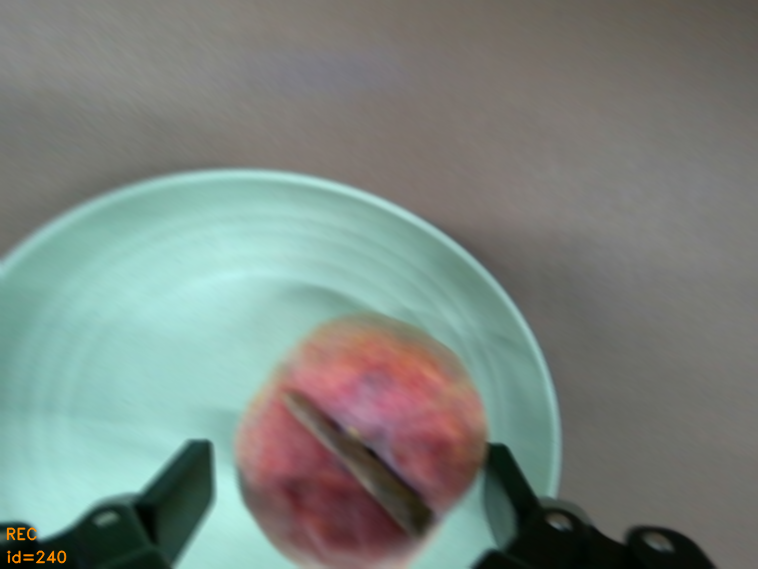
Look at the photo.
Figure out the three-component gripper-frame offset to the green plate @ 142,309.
Left 3 inches; up 2 inches; forward 0 inches
